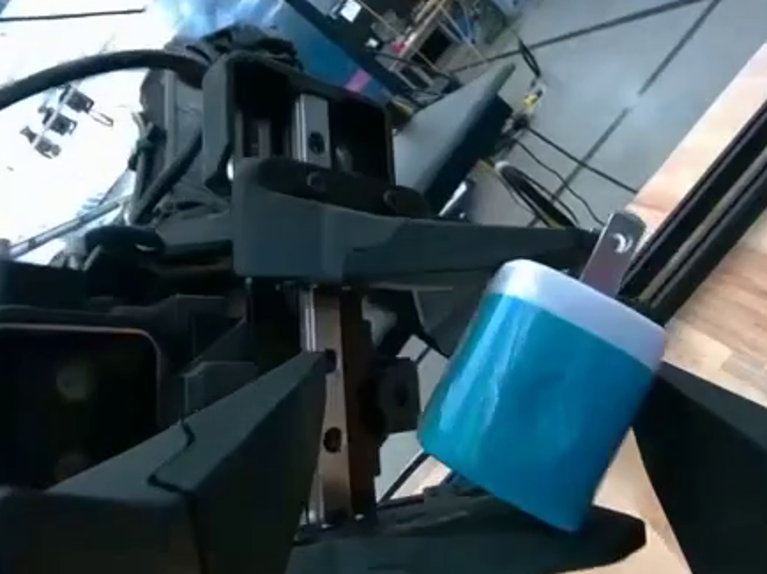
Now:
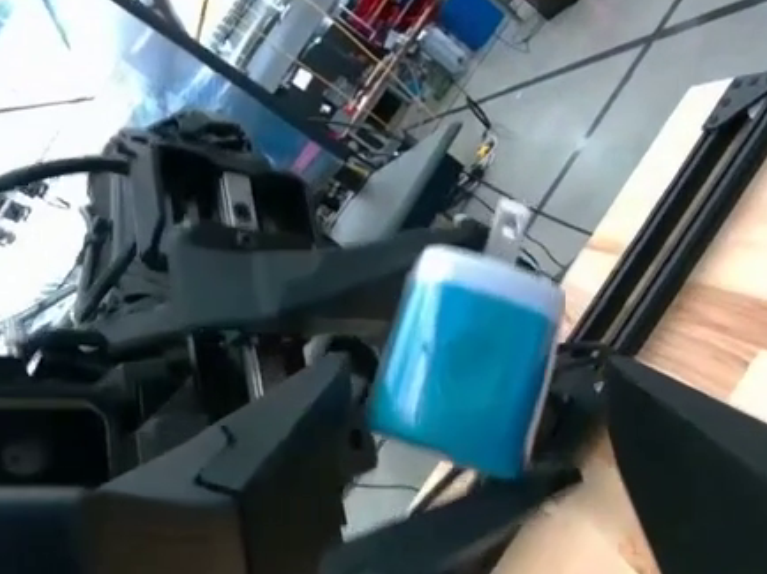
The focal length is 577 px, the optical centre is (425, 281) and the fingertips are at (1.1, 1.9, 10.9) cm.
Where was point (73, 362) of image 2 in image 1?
[131, 259]
